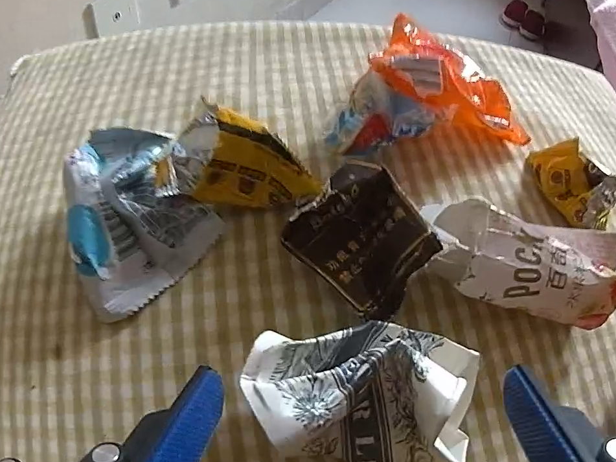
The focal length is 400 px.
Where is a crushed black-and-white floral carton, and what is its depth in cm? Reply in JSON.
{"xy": [361, 397], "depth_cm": 12.1}
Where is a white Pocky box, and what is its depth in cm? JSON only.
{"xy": [530, 267], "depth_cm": 15.5}
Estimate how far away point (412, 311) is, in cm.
17.7
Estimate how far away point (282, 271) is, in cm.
17.4
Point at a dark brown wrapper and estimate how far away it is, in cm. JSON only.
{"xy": [361, 244], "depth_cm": 15.8}
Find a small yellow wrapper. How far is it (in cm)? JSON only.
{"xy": [572, 179], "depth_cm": 20.4}
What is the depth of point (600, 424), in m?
0.164
